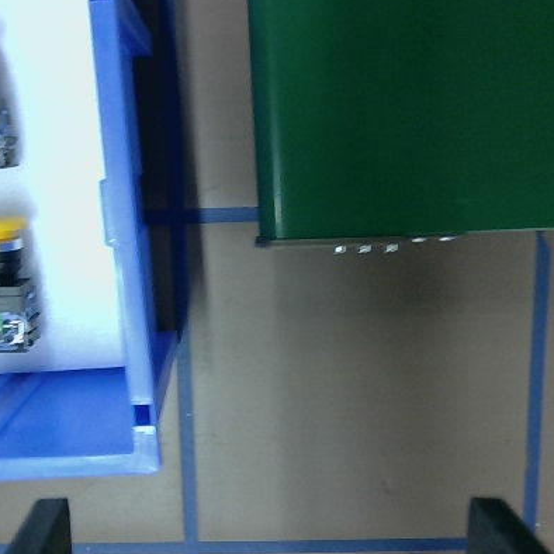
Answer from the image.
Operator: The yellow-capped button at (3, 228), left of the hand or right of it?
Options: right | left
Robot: left
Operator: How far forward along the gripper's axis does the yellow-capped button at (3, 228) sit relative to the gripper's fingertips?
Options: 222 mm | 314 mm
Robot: 222 mm
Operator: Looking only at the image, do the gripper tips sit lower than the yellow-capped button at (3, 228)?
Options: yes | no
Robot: yes
